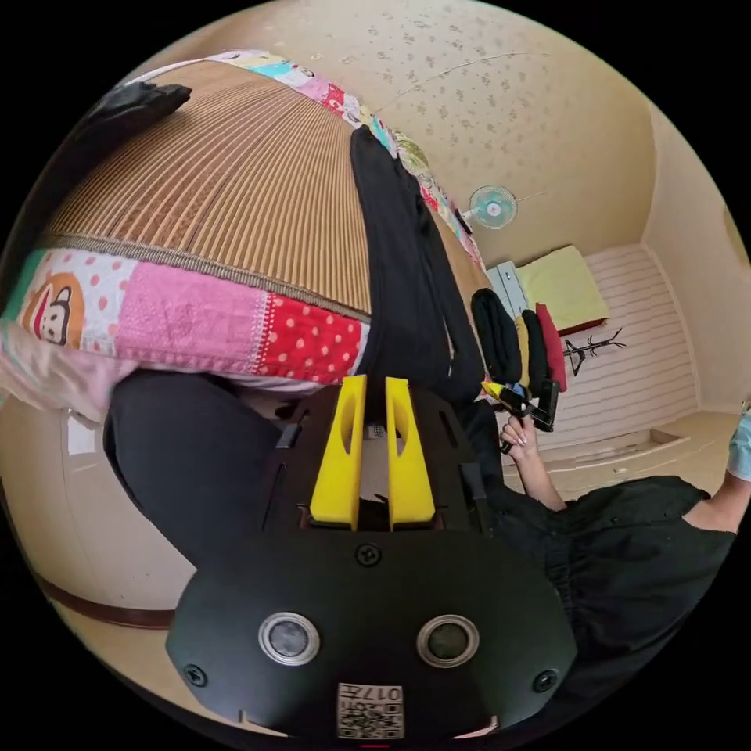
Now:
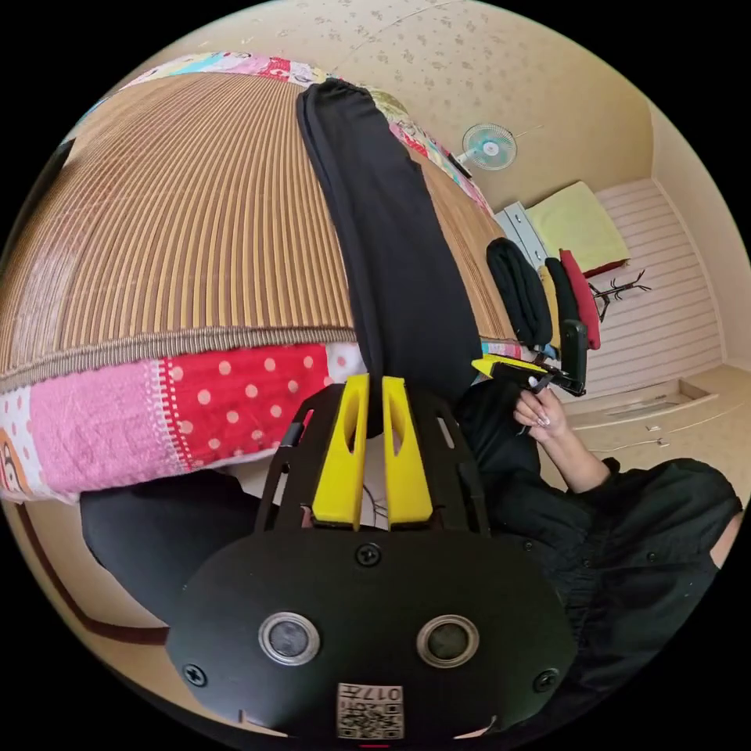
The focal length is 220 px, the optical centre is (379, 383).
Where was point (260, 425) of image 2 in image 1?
[313, 357]
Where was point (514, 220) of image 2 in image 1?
[504, 276]
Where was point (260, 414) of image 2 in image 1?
[315, 349]
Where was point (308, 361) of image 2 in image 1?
[350, 328]
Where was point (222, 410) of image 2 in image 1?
[296, 335]
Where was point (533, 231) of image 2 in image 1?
[519, 288]
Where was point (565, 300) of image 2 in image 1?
[535, 345]
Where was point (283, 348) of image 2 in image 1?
[338, 314]
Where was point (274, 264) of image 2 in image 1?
[337, 267]
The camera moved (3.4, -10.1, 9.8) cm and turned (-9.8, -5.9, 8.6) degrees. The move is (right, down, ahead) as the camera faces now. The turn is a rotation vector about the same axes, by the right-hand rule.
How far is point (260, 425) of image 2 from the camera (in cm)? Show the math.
In image 1: (313, 357)
Lens distortion: too large to triangulate
Depth ≈ 16.0 cm
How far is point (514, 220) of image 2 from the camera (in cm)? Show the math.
In image 1: (504, 276)
Lens distortion: too large to triangulate
Depth ≈ 158.2 cm
